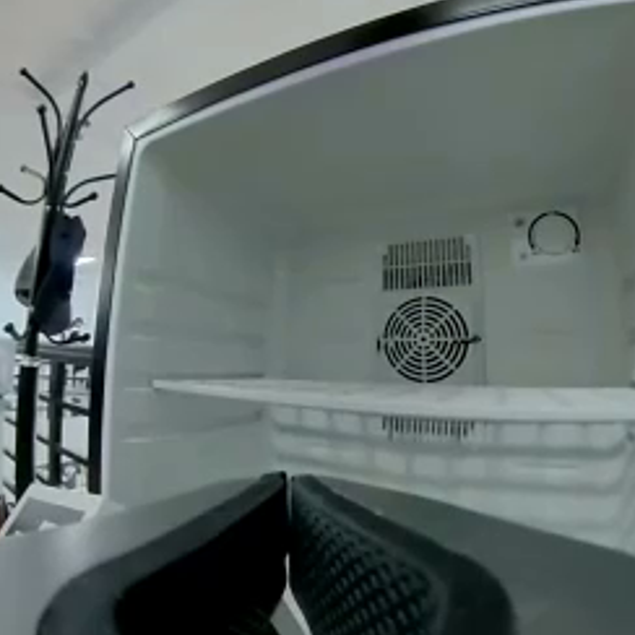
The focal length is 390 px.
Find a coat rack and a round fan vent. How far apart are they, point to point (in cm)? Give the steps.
Coat rack: at (58, 199), depth ≈ 91.8 cm
Round fan vent: at (428, 339), depth ≈ 35.9 cm
Offset in the image plane ≈ 76.5 cm
Depth offset = 91.8 − 35.9 = 55.9 cm
Straight-line distance = √(offset in the image plane² + depth offset²) = √(76.5² + 55.9²) = 94.7 cm
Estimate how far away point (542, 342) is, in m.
0.304
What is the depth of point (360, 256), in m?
0.418
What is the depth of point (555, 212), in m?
0.316
